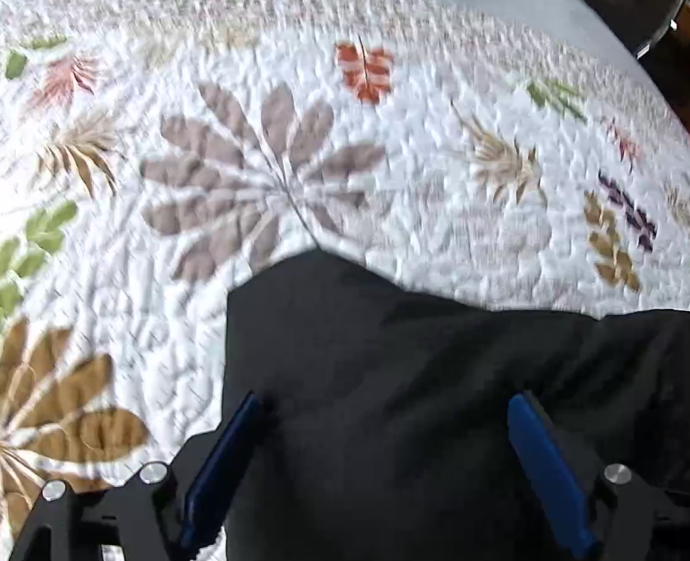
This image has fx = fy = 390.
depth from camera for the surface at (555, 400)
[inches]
5.0
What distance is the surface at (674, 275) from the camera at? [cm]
27.5
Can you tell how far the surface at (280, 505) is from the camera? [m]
0.110
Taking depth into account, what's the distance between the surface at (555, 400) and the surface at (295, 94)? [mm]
273
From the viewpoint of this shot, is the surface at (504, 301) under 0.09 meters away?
no
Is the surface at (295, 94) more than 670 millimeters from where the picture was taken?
no
